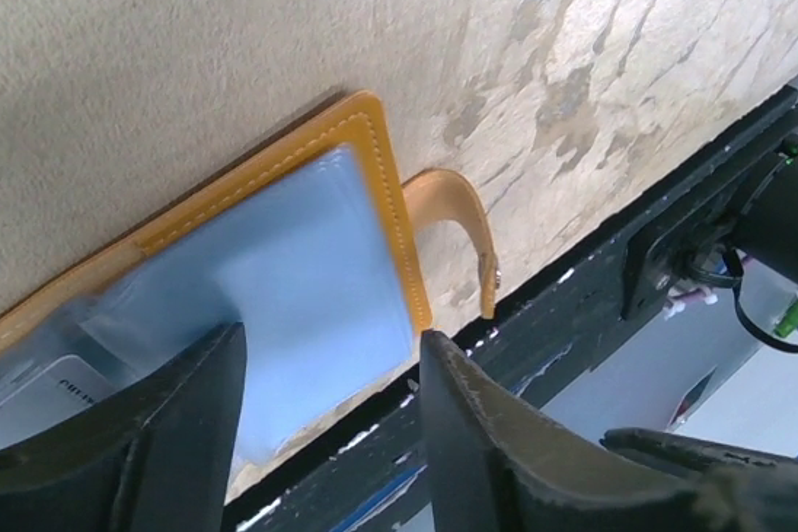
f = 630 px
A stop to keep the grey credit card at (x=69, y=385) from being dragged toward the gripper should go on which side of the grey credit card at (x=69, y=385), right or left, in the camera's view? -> Right.
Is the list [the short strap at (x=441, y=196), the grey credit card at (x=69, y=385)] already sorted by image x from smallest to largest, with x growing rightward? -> No.
